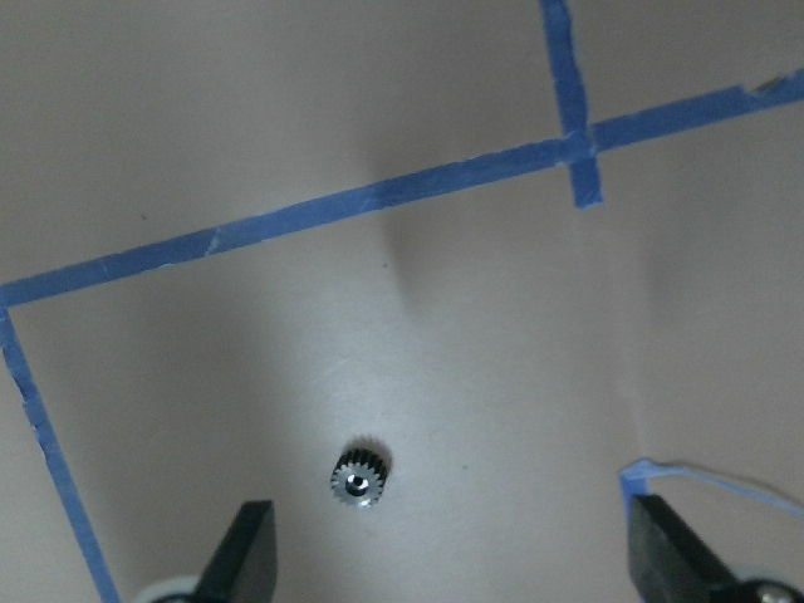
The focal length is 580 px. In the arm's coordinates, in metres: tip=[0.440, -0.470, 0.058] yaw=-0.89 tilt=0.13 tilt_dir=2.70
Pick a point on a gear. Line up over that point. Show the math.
Gear: at (358, 476)
Going straight down, the gripper lands at: (456, 415)
Gap right in the picture ≈ -0.041 m
Gap up in the picture ≈ -0.026 m
Picture right, in the arm's axes = (cos(yaw), sin(yaw)) = (cos(-0.89), sin(-0.89)) = (0.629, -0.777)
Picture up, in the arm's axes = (-sin(yaw), cos(yaw)) = (0.777, 0.629)
Move = gap right · picture right + gap up · picture up = -0.041 · (0.629, -0.777) + (-0.026) · (0.777, 0.629) = (-0.046, 0.016) m
Goal = tip + move = (0.440, -0.470) + (-0.046, 0.016) = (0.394, -0.454) m
Distance to move = √((-0.046)² + 0.016²) = 0.049 m
Lined up to begin with (within 0.02 m)? 0.049 ≥ 0.02, so no
